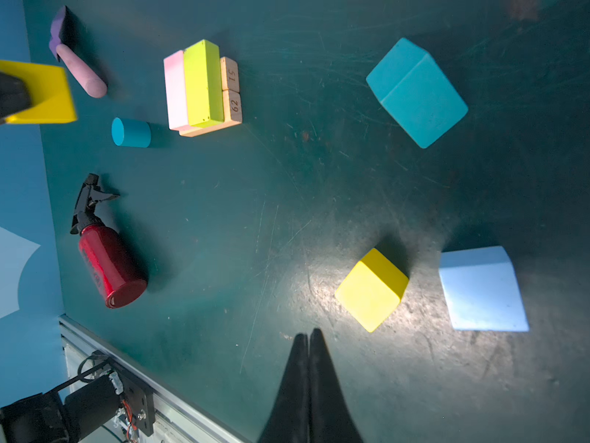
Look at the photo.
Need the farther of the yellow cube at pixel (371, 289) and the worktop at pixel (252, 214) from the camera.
The worktop.
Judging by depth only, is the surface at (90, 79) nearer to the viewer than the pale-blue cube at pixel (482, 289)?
No.
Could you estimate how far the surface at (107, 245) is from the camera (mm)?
353 mm.
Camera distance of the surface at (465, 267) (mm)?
118 mm.
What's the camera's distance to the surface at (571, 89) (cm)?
10.8 cm.
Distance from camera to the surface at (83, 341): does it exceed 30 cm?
Yes.
